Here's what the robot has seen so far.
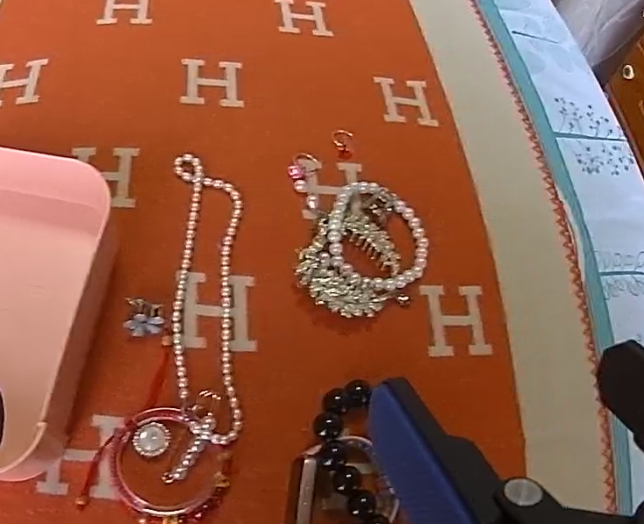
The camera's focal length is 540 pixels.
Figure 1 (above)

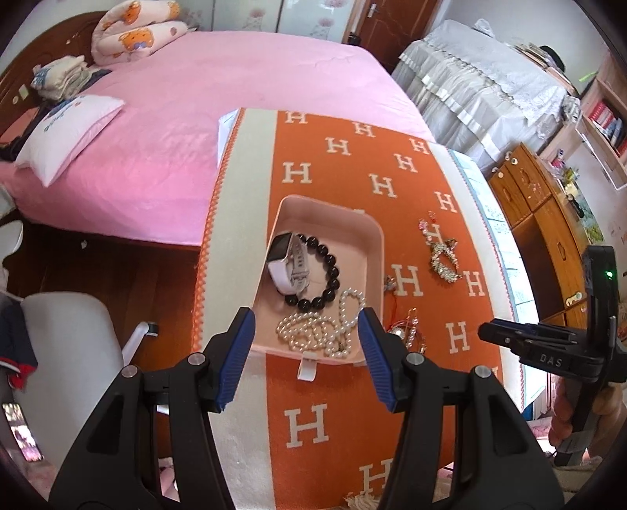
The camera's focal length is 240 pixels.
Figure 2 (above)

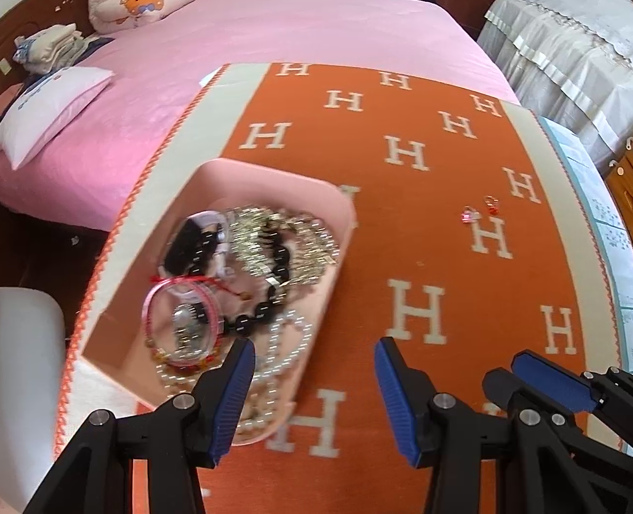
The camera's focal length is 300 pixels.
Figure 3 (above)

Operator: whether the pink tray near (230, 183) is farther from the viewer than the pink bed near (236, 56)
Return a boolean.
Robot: False
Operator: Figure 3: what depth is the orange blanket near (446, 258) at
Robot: 23.5 cm.
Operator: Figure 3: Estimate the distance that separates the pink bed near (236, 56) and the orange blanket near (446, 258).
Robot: 78.1 cm.
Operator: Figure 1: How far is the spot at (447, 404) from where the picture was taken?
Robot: 30.7 cm.
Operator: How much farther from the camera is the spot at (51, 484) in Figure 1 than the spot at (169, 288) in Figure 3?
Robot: 5.8 cm.
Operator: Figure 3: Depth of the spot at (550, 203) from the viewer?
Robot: 27.8 cm.
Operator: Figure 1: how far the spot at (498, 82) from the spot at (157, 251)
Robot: 33.1 cm.
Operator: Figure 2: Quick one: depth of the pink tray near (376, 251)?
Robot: 29.0 cm.
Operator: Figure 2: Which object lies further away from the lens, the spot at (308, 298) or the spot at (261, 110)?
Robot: The spot at (261, 110).
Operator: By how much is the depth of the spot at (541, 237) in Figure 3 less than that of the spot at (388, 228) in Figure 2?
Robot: 9.0 cm.
